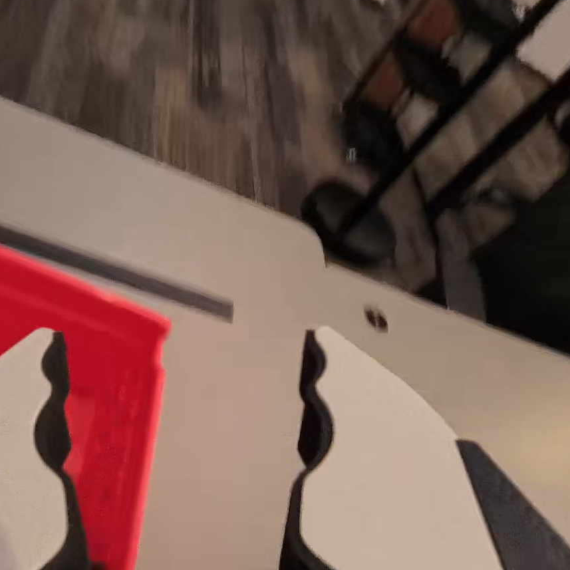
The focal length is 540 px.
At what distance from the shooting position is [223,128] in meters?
2.117

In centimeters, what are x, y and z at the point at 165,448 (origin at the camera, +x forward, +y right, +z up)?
(37.9, -9.1, -12.4)

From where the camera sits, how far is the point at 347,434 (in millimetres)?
93

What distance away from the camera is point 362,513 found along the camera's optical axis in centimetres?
7.7

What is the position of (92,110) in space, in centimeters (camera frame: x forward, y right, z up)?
(175.3, -63.7, 55.2)

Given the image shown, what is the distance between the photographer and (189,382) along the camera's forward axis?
1.410 feet

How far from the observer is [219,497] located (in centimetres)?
37.9

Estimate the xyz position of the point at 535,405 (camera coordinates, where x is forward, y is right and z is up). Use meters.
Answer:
(0.773, 0.326, -0.170)

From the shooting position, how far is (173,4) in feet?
8.258

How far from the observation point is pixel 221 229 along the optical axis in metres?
0.575

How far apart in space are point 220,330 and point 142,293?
0.079 meters

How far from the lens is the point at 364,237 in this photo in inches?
81.67

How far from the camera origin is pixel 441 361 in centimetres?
71.2
